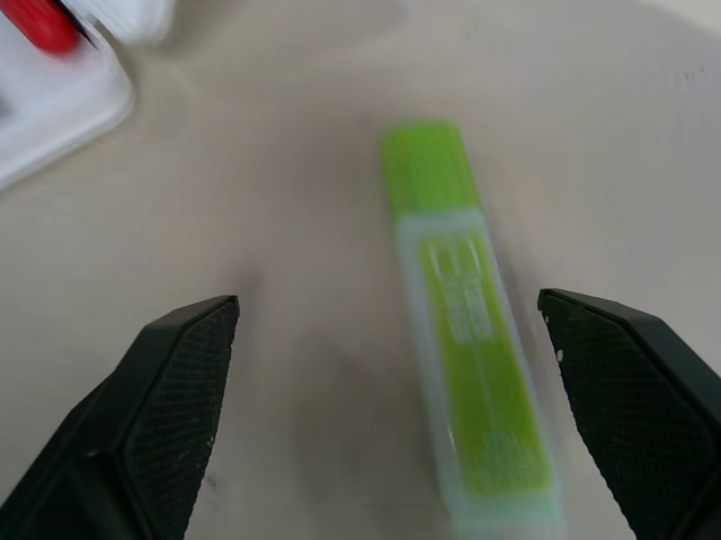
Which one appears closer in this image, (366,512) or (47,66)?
(366,512)

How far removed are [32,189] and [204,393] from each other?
0.101 meters

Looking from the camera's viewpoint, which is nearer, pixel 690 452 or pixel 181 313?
pixel 690 452

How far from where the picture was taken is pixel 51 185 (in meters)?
0.134

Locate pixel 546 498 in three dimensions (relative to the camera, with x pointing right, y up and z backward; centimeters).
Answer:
(3.9, -4.7, -9.0)

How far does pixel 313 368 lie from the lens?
0.105 m

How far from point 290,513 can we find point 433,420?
36 millimetres

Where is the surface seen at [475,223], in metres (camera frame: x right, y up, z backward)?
(0.032, 0.012, -0.118)

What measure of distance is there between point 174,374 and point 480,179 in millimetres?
100

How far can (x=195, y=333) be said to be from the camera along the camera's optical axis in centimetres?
7.7

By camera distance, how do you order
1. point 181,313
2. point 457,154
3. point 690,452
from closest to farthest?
point 690,452
point 181,313
point 457,154

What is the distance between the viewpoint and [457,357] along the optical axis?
0.102m

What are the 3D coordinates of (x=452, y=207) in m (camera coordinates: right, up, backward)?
(0.026, 0.017, -0.119)

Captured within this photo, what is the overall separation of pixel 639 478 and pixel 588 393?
17 millimetres

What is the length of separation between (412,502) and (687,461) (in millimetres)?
54

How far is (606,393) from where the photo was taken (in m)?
0.075

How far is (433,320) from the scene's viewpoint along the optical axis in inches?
4.20

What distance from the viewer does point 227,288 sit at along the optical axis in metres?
0.114

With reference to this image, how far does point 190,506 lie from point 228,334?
0.033 m

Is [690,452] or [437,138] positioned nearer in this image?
[690,452]

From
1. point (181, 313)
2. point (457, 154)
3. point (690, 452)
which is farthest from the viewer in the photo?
point (457, 154)

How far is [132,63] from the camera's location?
6.00 inches

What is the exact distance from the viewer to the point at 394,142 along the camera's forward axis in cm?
13.3
